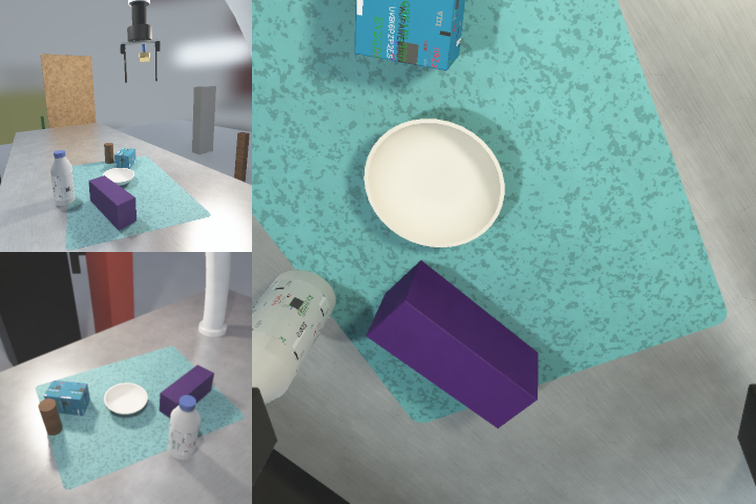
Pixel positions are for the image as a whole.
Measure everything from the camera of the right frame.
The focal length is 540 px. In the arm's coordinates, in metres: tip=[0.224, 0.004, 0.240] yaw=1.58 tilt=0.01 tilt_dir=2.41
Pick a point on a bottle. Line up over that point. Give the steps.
Bottle: at (270, 340)
Spot straight below the gripper: (534, 73)
Error right in the picture ≈ -0.198 m
Error up in the picture ≈ -0.172 m
Picture right, in the arm's axes = (cos(yaw), sin(yaw)) = (cos(1.58), sin(1.58)) = (-0.009, 1.000)
Picture up, in the arm's axes = (-sin(yaw), cos(yaw)) = (-1.000, -0.009)
Move = error right * picture right + error up * picture up = -0.198 * (-0.009, 1.000) + (-0.172) * (-1.000, -0.009) = (0.174, -0.196) m
Target = tip + move = (0.224, 0.004) + (0.174, -0.196) = (0.398, -0.192) m
Length of the move = sqrt(0.174^2 + (-0.196)^2) = 0.262 m
Lined up before the move (within 0.02 m)? 0.262 >= 0.02, so no
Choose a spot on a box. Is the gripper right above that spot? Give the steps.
Box: at (411, 4)
Spot straight below the gripper: (534, 73)
Error right in the picture ≈ -0.072 m
Error up in the picture ≈ 0.054 m
Picture right, in the arm's axes = (cos(yaw), sin(yaw)) = (cos(1.58), sin(1.58)) = (-0.009, 1.000)
Picture up, in the arm's axes = (-sin(yaw), cos(yaw)) = (-1.000, -0.009)
Move = error right * picture right + error up * picture up = -0.072 * (-0.009, 1.000) + 0.054 * (-1.000, -0.009) = (-0.053, -0.072) m
Target = tip + move = (0.224, 0.004) + (-0.053, -0.072) = (0.171, -0.068) m
Length of the move = sqrt((-0.053)^2 + (-0.072)^2) = 0.089 m
Lined up (within 0.02 m)? 0.089 >= 0.02, so no
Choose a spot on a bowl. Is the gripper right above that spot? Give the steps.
Bowl: at (435, 183)
Spot straight below the gripper: (534, 73)
Error right in the picture ≈ -0.083 m
Error up in the picture ≈ -0.084 m
Picture right, in the arm's axes = (cos(yaw), sin(yaw)) = (cos(1.58), sin(1.58)) = (-0.009, 1.000)
Picture up, in the arm's axes = (-sin(yaw), cos(yaw)) = (-1.000, -0.009)
Move = error right * picture right + error up * picture up = -0.083 * (-0.009, 1.000) + (-0.084) * (-1.000, -0.009) = (0.085, -0.082) m
Target = tip + move = (0.224, 0.004) + (0.085, -0.082) = (0.309, -0.078) m
Length of the move = sqrt(0.085^2 + (-0.082)^2) = 0.118 m
Lined up (within 0.02 m)? 0.118 >= 0.02, so no
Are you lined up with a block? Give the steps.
Block: at (456, 345)
Spot straight below the gripper: (534, 73)
Error right in the picture ≈ -0.067 m
Error up in the picture ≈ -0.203 m
Picture right, in the arm's axes = (cos(yaw), sin(yaw)) = (cos(1.58), sin(1.58)) = (-0.009, 1.000)
Picture up, in the arm's axes = (-sin(yaw), cos(yaw)) = (-1.000, -0.009)
Move = error right * picture right + error up * picture up = -0.067 * (-0.009, 1.000) + (-0.203) * (-1.000, -0.009) = (0.204, -0.065) m
Target = tip + move = (0.224, 0.004) + (0.204, -0.065) = (0.428, -0.061) m
Length of the move = sqrt(0.204^2 + (-0.065)^2) = 0.214 m
Lined up (within 0.02 m)? 0.214 >= 0.02, so no
